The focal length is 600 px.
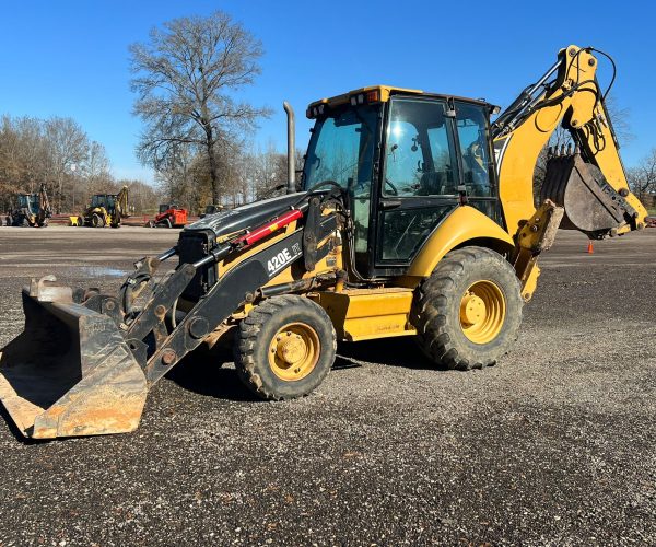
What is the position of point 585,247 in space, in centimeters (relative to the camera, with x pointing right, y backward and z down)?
(1042, -2434, -104)

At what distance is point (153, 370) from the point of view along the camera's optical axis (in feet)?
14.4

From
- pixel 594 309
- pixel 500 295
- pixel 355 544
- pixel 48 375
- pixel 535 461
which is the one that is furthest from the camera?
pixel 594 309

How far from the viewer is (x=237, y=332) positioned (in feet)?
15.3

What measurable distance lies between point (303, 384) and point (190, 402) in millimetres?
917

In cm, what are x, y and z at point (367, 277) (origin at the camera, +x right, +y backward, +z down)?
(38, -580, 4)

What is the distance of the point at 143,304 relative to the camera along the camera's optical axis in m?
5.21

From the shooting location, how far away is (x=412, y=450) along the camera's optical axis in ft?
12.9

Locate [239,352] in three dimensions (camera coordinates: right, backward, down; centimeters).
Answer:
(-67, -458, 60)

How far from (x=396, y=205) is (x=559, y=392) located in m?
2.20

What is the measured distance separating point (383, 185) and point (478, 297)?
160 centimetres

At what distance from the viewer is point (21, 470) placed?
3.57 meters

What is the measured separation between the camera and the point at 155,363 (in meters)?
4.40

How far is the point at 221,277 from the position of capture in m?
4.84

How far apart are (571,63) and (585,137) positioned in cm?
93

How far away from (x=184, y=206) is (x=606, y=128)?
171 feet

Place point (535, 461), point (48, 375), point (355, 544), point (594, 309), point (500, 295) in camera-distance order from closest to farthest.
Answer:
point (355, 544) < point (535, 461) < point (48, 375) < point (500, 295) < point (594, 309)

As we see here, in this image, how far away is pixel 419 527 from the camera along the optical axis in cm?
300

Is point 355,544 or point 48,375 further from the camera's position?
point 48,375

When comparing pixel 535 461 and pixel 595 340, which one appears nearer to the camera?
pixel 535 461

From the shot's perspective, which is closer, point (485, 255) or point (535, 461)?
point (535, 461)

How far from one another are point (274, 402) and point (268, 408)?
127 millimetres

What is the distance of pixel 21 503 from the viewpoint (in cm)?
320
